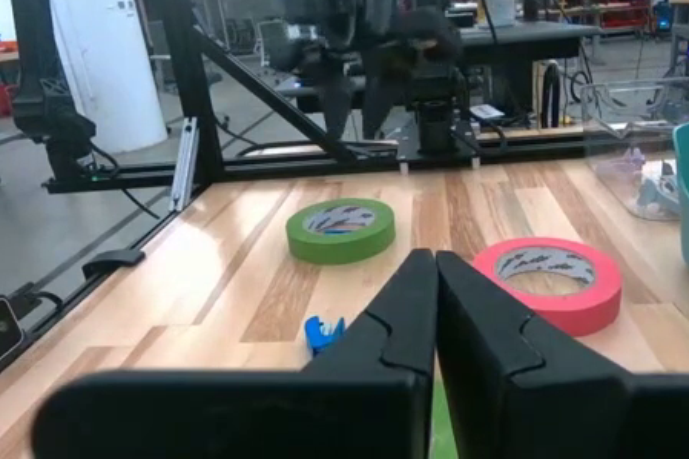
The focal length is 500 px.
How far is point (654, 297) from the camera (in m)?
0.403
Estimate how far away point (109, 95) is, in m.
3.713
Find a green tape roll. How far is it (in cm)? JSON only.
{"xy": [341, 231], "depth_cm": 52.5}
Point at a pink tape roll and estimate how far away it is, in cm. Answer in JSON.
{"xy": [582, 312], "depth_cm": 36.0}
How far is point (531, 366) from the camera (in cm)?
5.9
